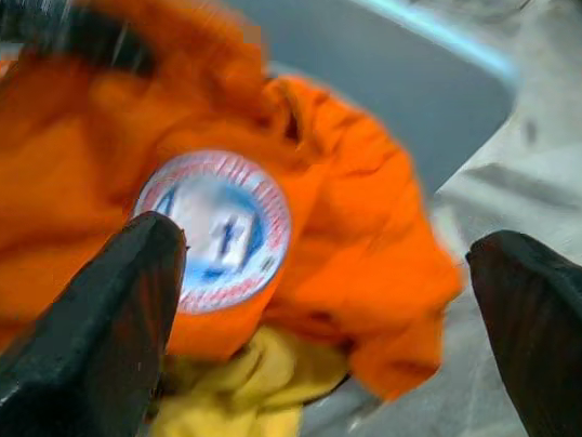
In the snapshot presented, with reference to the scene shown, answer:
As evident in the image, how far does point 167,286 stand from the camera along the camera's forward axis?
89 mm

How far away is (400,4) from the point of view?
384 millimetres

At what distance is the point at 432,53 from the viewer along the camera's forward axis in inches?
14.89

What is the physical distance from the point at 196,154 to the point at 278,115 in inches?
2.59

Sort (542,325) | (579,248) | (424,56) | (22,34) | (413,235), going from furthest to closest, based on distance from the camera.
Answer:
(579,248)
(424,56)
(413,235)
(22,34)
(542,325)

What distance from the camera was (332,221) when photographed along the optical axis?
0.257 meters

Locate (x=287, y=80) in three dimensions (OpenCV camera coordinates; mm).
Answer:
(-3, -100, 317)

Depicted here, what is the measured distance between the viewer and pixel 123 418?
7.0 centimetres

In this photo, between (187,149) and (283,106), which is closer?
(187,149)

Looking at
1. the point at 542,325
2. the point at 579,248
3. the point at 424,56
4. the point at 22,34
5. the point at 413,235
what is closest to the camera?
the point at 542,325

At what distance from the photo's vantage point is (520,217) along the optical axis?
1.124m

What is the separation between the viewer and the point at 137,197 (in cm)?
23.3

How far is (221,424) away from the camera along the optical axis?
0.762 feet

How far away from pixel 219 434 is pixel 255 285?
83 millimetres

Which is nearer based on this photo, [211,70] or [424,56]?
[211,70]

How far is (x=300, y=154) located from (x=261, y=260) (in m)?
0.074

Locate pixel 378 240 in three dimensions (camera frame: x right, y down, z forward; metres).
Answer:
(0.053, 0.014, 0.264)

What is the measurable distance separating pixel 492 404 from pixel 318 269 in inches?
31.79

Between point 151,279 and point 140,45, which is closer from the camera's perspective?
point 151,279

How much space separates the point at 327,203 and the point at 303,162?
1.13 inches

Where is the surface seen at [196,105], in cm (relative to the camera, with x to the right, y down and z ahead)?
(-5.4, -6.4, 24.8)

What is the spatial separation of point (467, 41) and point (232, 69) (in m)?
0.242

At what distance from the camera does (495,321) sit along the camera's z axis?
0.091 m
